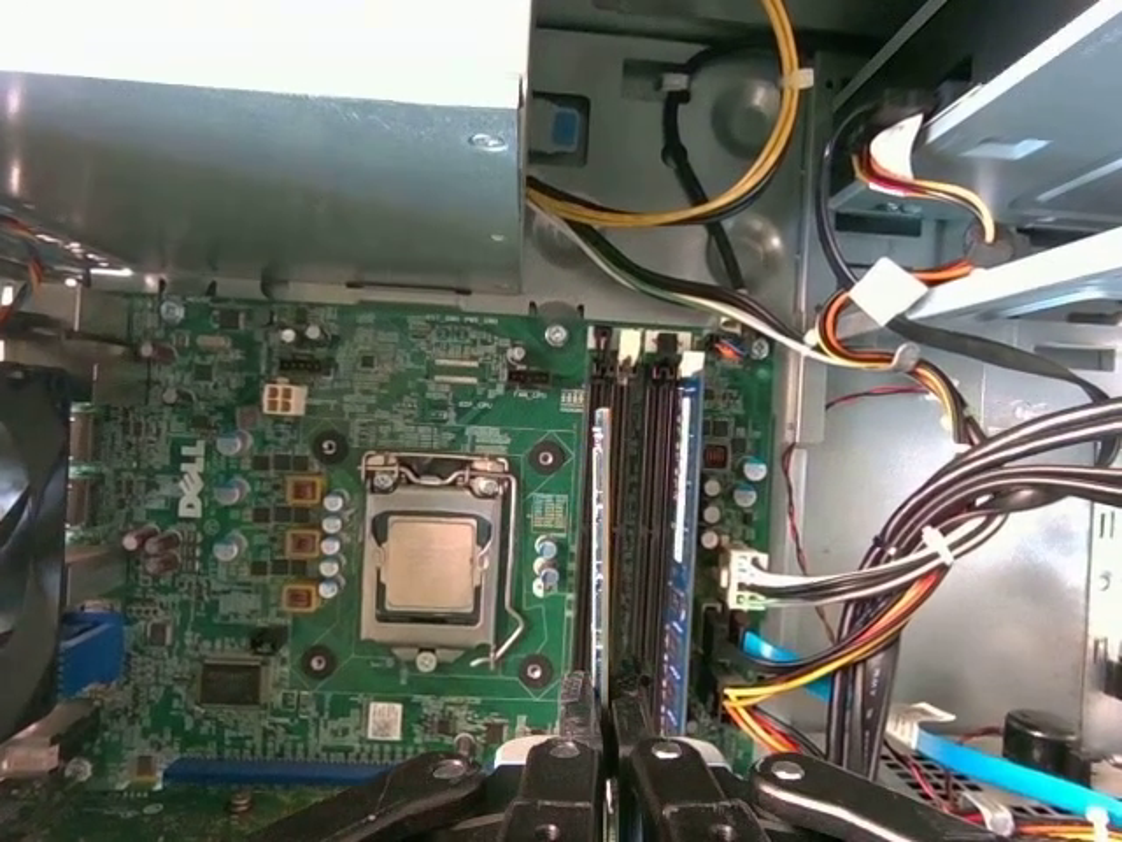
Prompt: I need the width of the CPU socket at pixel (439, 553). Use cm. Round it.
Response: About 5 cm.

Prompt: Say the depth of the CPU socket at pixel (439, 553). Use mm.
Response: About 238 mm.

